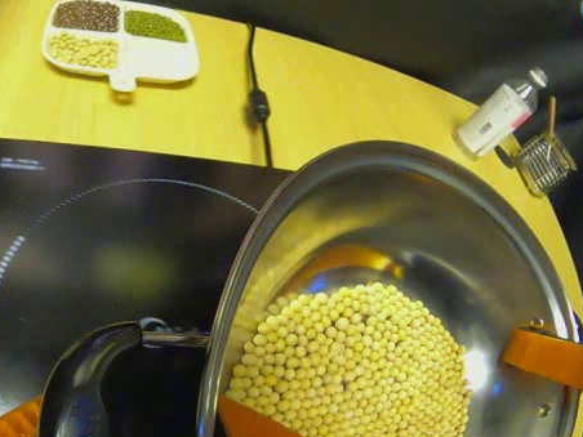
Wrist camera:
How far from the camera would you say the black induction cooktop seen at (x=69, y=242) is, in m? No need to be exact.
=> I'd say 0.19 m.
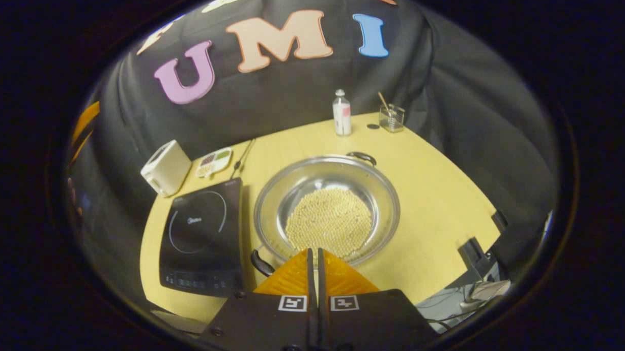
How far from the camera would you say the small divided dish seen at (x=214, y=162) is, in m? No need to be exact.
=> I'd say 0.58 m.
